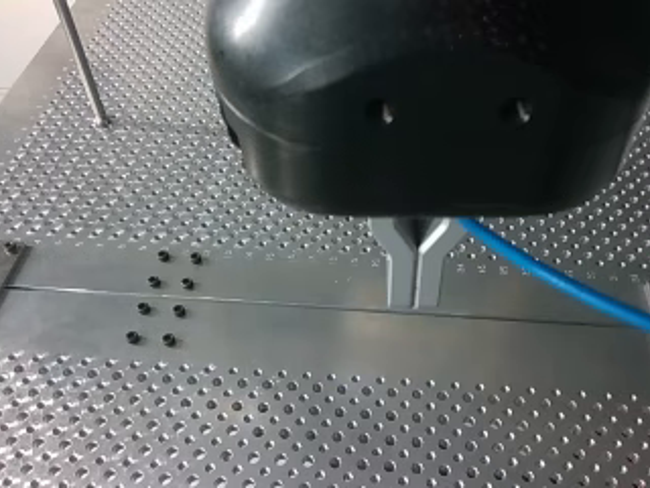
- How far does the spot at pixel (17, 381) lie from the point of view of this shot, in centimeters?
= 50.5
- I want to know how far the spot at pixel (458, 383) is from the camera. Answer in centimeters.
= 48.8
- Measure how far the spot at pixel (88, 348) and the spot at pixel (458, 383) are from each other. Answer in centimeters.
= 30.5
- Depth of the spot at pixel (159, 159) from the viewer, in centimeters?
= 68.2
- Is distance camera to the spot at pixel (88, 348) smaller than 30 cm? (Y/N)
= N
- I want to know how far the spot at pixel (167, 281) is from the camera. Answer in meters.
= 0.569
